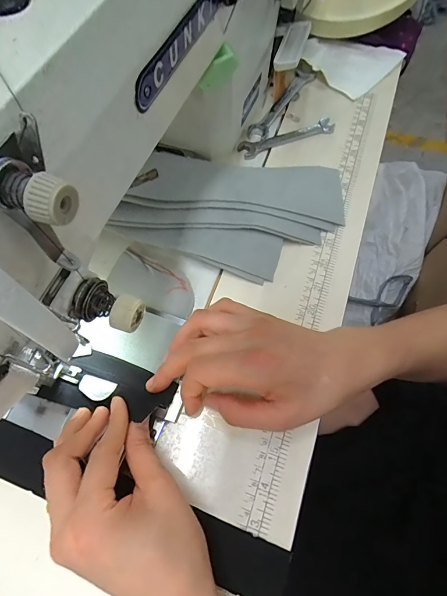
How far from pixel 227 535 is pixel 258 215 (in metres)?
0.263

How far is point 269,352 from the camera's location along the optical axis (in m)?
0.233

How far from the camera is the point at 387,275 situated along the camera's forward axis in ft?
3.126

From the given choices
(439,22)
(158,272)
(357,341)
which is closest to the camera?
(357,341)

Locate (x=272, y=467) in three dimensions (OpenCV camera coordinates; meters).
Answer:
(0.038, 0.131, 0.266)

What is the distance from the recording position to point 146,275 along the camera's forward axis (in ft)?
1.053

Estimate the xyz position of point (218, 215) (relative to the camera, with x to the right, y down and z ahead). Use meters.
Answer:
(-0.005, -0.077, 0.323)

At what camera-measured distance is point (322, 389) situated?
240 mm

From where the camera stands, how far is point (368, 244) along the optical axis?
100.3 cm

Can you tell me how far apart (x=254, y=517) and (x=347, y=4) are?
544 mm

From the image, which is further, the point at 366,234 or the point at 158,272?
the point at 366,234

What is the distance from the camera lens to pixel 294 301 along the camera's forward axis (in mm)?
322

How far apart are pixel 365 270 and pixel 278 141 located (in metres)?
0.686

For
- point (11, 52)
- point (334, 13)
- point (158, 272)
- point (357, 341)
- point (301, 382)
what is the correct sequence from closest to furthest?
point (11, 52)
point (301, 382)
point (357, 341)
point (158, 272)
point (334, 13)

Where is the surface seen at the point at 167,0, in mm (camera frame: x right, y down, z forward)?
(-27, -146, 169)

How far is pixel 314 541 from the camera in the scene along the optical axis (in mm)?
387

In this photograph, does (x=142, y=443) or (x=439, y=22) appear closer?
(x=142, y=443)

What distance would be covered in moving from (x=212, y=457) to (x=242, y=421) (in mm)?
44

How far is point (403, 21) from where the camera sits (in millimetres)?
441

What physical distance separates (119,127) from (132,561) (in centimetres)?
22.4

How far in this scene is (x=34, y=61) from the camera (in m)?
0.119

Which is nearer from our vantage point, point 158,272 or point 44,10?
point 44,10

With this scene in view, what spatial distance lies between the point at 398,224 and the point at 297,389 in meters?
0.947
